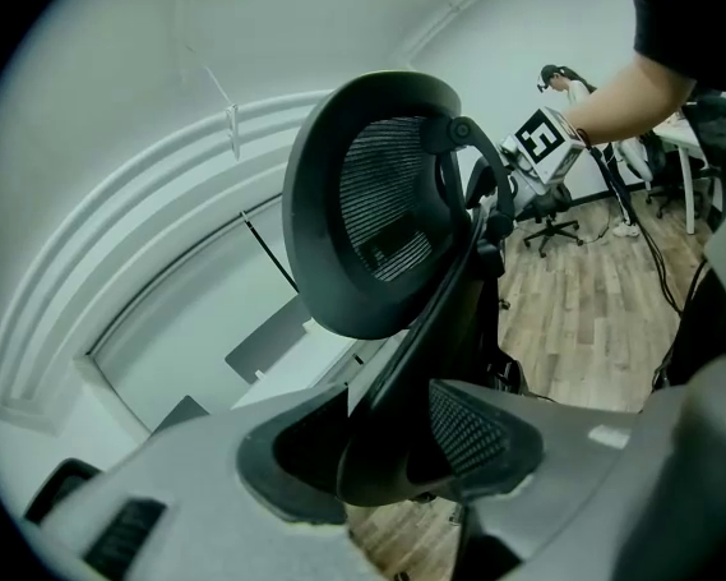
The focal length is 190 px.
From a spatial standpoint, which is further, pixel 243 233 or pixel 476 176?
pixel 243 233

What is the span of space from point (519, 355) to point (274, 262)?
5.949 feet

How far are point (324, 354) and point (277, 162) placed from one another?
1.428 meters

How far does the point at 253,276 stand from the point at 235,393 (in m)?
0.899

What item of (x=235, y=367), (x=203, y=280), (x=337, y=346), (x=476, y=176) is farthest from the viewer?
(x=203, y=280)

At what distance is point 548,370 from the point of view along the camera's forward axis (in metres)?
0.711

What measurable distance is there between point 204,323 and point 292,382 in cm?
92.4

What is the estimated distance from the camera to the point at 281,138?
1.186 metres

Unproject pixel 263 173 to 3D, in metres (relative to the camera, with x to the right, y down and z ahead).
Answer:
(-0.756, -0.871, 1.246)

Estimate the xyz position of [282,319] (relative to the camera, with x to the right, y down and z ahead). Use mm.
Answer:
(-510, 184, 1180)

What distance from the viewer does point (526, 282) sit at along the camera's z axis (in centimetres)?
129.8

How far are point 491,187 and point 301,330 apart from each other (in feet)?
4.037

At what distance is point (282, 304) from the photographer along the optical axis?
145.6 cm

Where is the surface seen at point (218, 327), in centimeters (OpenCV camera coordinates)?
(-104.6, 26.3, 122.8)

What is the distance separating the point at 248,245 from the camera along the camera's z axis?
1.356m

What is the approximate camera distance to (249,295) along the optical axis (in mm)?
1347

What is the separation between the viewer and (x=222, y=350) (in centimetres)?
122.6

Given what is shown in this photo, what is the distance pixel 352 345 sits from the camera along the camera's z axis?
0.823 meters

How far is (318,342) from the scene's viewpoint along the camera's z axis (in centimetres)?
103.1

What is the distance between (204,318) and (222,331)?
0.519 ft

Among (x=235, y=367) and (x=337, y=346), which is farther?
(x=235, y=367)

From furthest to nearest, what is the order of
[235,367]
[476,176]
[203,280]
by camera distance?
1. [203,280]
2. [235,367]
3. [476,176]
